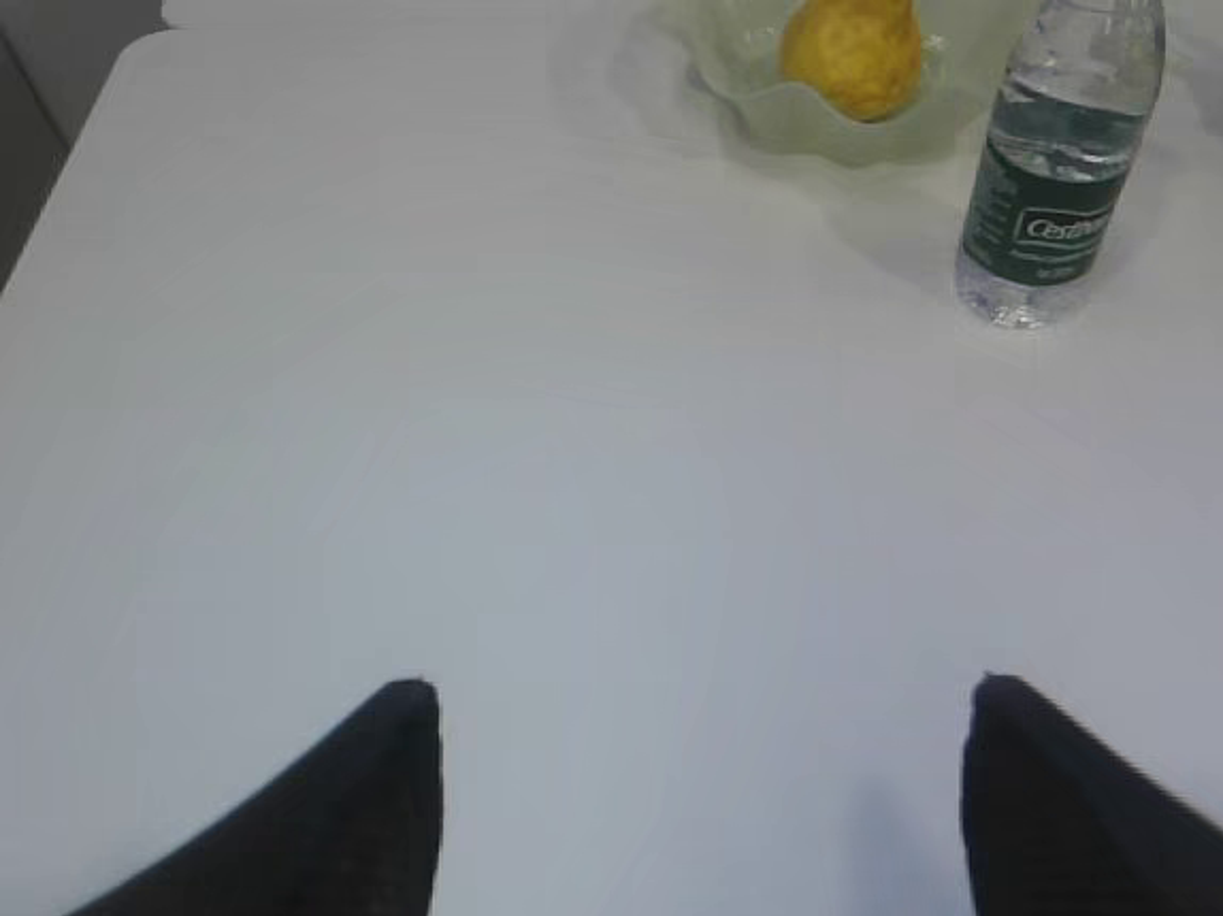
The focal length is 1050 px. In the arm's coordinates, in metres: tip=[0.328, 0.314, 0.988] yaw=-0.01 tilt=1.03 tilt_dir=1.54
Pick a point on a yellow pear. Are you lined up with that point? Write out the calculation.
Yellow pear: pixel (855, 52)
Where the gripper would land if it went straight down: below the image
Offset right in the image ≈ 0.079 m
Offset up in the image ≈ 0.400 m
Image right, in the arm's axes = (cos(yaw), sin(yaw)) = (cos(-0.01), sin(-0.01)) = (1.000, -0.010)
Image up, in the arm's axes = (-sin(yaw), cos(yaw)) = (0.010, 1.000)
Move = offset right × image right + offset up × image up = 0.079 × (1.000, -0.010) + 0.400 × (0.010, 1.000) = (0.083, 0.399) m
New position = tip + move = (0.328, 0.314) + (0.083, 0.399) = (0.411, 0.713) m
Length of the move = √(0.083² + 0.399²) = 0.408 m
Lined up (within 0.02 m)? 0.408 ≥ 0.02, so no
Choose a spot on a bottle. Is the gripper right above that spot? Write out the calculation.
Bottle: pixel (1087, 69)
Where the gripper would land if it went straight down: below the image
Offset right in the image ≈ 0.136 m
Offset up in the image ≈ 0.279 m
Image right, in the arm's axes = (cos(yaw), sin(yaw)) = (cos(-0.01), sin(-0.01)) = (1.000, -0.010)
Image up, in the arm's axes = (-sin(yaw), cos(yaw)) = (0.010, 1.000)
Move = offset right × image right + offset up × image up = 0.136 × (1.000, -0.010) + 0.279 × (0.010, 1.000) = (0.139, 0.278) m
New position = tip + move = (0.328, 0.314) + (0.139, 0.278) = (0.467, 0.592) m
Length of the move = √(0.139² + 0.278²) = 0.311 m
Lined up (within 0.02 m)? 0.311 ≥ 0.02, so no
